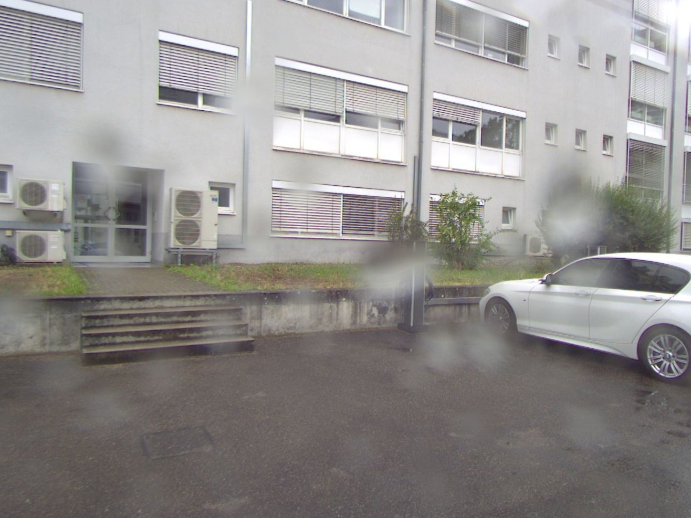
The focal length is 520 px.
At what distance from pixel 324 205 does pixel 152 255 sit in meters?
4.67

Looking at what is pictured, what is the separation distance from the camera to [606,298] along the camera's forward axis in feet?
21.5

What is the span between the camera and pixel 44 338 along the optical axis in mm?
6341

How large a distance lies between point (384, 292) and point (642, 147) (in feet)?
60.1

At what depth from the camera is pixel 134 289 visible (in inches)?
271

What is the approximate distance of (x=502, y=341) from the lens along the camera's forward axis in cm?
791

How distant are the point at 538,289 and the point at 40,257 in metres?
9.47

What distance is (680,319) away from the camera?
571cm

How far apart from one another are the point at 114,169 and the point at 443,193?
9.11 m

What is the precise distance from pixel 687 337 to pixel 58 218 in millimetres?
11420

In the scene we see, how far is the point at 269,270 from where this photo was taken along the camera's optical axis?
10.2m

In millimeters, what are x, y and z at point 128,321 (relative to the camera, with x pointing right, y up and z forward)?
(-2710, -748, 6525)

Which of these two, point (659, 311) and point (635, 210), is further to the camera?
point (635, 210)

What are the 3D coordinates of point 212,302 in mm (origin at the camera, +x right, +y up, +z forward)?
(-1872, -582, 7341)

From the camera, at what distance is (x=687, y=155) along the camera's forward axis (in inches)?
974

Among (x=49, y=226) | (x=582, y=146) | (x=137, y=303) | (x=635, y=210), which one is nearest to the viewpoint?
(x=137, y=303)

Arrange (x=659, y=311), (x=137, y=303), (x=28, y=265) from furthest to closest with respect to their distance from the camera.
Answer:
(x=28, y=265) → (x=137, y=303) → (x=659, y=311)

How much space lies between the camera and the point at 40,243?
34.6 ft

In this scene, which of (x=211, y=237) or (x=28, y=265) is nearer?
(x=28, y=265)

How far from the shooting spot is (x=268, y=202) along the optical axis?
530 inches

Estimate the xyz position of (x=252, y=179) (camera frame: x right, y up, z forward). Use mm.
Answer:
(-2376, 1954, 13218)

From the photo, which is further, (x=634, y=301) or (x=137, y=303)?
(x=137, y=303)

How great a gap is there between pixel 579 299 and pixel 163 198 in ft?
30.4
